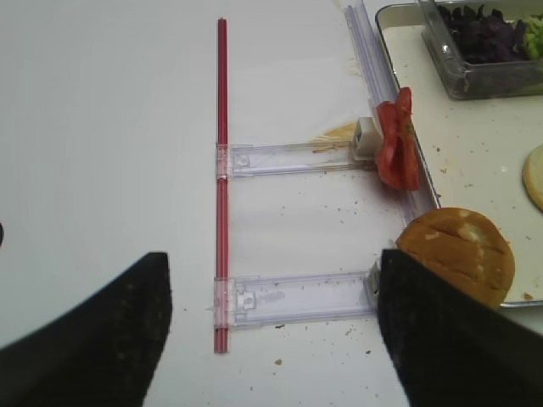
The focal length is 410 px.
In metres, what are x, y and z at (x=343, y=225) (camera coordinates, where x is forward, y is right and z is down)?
(0.368, 0.062, 0.037)

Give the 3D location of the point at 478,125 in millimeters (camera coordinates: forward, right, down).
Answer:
(425, 209, -60)

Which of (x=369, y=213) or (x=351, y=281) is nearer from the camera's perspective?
(x=351, y=281)

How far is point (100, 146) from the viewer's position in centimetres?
42.1

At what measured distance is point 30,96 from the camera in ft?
1.517

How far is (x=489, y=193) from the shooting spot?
1.246 ft

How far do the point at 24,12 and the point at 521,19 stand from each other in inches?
24.00

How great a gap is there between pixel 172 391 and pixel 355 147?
0.252m

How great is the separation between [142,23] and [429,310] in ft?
1.763

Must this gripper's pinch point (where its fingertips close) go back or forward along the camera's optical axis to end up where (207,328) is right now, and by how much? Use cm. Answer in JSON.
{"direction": "forward", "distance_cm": 20.0}

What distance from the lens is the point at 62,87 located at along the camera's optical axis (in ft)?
1.536

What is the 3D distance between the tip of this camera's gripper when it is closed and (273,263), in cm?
23.1

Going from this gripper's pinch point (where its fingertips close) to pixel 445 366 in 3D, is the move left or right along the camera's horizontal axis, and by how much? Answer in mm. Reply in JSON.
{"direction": "right", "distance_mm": 32}

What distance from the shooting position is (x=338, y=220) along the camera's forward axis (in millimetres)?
370

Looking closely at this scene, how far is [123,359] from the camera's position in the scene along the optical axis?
0.087 meters

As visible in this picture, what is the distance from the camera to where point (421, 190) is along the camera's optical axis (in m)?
0.370

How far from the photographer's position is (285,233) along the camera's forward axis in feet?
1.194

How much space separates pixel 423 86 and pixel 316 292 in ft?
0.868

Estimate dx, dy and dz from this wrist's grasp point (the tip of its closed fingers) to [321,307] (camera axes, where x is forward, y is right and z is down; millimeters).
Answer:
(206, 37, 69)

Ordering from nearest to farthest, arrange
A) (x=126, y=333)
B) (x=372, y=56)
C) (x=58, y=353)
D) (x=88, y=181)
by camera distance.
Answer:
(x=58, y=353) → (x=126, y=333) → (x=88, y=181) → (x=372, y=56)

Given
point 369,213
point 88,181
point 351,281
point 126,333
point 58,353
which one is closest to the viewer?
point 58,353

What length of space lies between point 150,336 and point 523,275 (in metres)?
0.331

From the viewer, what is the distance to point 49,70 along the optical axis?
48.4cm

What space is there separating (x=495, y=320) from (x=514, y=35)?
0.480 meters

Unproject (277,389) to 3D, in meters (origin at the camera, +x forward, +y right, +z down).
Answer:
(0.297, 0.003, 0.146)

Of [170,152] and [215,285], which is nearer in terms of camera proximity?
[215,285]

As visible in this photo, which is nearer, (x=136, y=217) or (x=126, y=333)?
(x=126, y=333)
